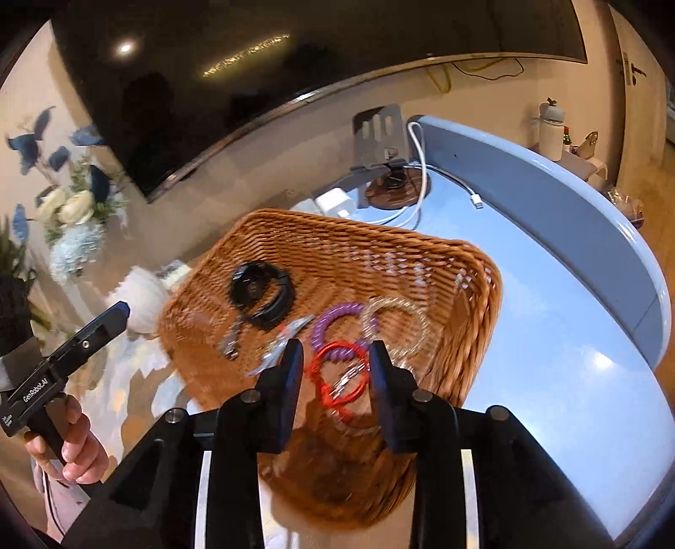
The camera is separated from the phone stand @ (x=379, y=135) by 279 mm.
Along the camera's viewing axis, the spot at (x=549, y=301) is 167 mm out.
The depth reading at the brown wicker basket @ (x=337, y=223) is 227 mm.
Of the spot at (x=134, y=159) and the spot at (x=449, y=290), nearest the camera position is the spot at (x=449, y=290).
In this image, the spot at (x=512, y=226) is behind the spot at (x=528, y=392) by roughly 94 mm.
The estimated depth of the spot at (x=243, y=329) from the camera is 252 mm.
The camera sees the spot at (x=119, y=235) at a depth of 338 mm.
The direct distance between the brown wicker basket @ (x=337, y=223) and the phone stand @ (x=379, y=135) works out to 147 mm.
